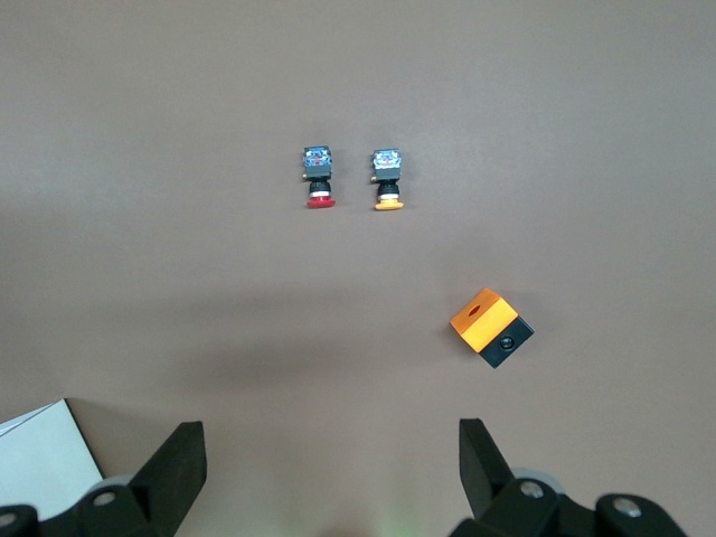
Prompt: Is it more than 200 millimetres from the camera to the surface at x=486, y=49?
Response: yes

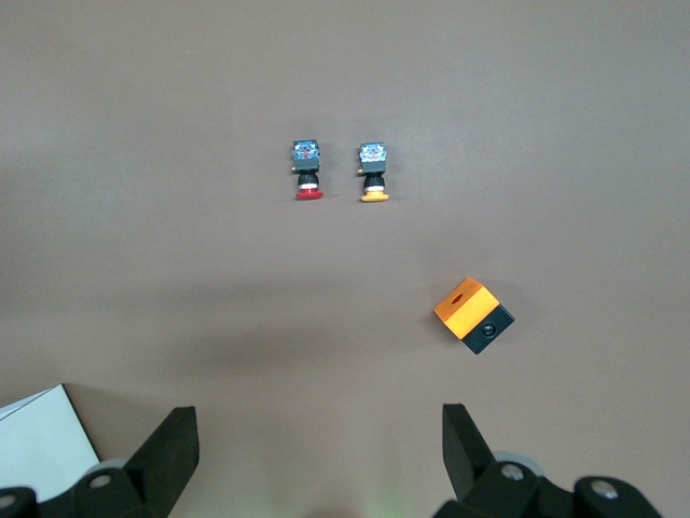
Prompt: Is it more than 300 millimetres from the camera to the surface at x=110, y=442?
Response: yes

